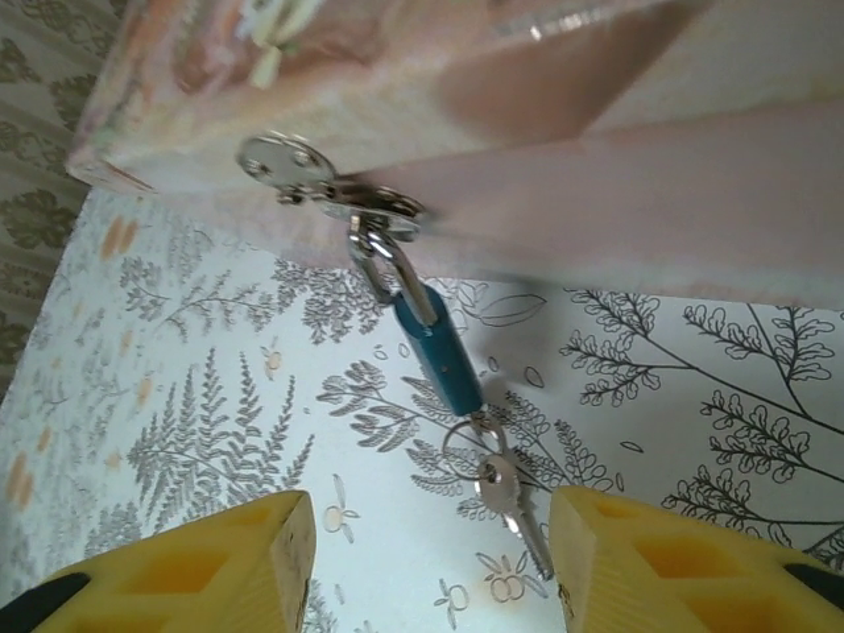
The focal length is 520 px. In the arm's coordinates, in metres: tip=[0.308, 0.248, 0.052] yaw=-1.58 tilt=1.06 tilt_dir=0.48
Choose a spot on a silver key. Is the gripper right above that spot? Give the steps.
Silver key: at (513, 512)
Going straight down, the gripper lands at: (536, 520)
Offset right in the picture ≈ -0.006 m
Offset up in the picture ≈ 0.002 m
Picture right, in the arm's axes = (cos(yaw), sin(yaw)) = (cos(-1.58), sin(-1.58)) = (-0.009, -1.000)
Picture up, in the arm's axes = (-sin(yaw), cos(yaw)) = (1.000, -0.009)
Move = offset right × picture right + offset up × picture up = -0.006 × (-0.009, -1.000) + 0.002 × (1.000, -0.009) = (0.002, 0.006) m
New position = tip + move = (0.308, 0.248) + (0.002, 0.006) = (0.310, 0.254) m
Length of the move = √(0.002² + 0.006²) = 0.006 m
Lined up (within 0.02 m)? 0.006 < 0.02, so yes
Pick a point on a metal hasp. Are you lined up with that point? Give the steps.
Metal hasp: at (323, 185)
Going straight down, the gripper lands at: (536, 520)
Offset right in the picture ≈ 0.003 m
Offset up in the picture ≈ 0.053 m
Picture right, in the arm's axes = (cos(yaw), sin(yaw)) = (cos(-1.58), sin(-1.58)) = (-0.009, -1.000)
Picture up, in the arm's axes = (-sin(yaw), cos(yaw)) = (1.000, -0.009)
Move = offset right × picture right + offset up × picture up = 0.003 × (-0.009, -1.000) + 0.053 × (1.000, -0.009) = (0.053, -0.003) m
New position = tip + move = (0.308, 0.248) + (0.053, -0.003) = (0.361, 0.245) m
Length of the move = √(0.053² + (-0.003)²) = 0.053 m
Lined up (within 0.02 m)? 0.053 ≥ 0.02, so no
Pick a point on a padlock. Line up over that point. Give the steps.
Padlock: at (429, 348)
Going straight down, the gripper lands at: (536, 520)
Offset right in the picture ≈ -0.003 m
Offset up in the picture ≈ 0.034 m
Picture right, in the arm's axes = (cos(yaw), sin(yaw)) = (cos(-1.58), sin(-1.58)) = (-0.009, -1.000)
Picture up, in the arm's axes = (-sin(yaw), cos(yaw)) = (1.000, -0.009)
Move = offset right × picture right + offset up × picture up = -0.003 × (-0.009, -1.000) + 0.034 × (1.000, -0.009) = (0.034, 0.003) m
New position = tip + move = (0.308, 0.248) + (0.034, 0.003) = (0.342, 0.251) m
Length of the move = √(0.034² + 0.003²) = 0.034 m
Lined up before moving (within 0.02 m)? 0.034 ≥ 0.02, so no
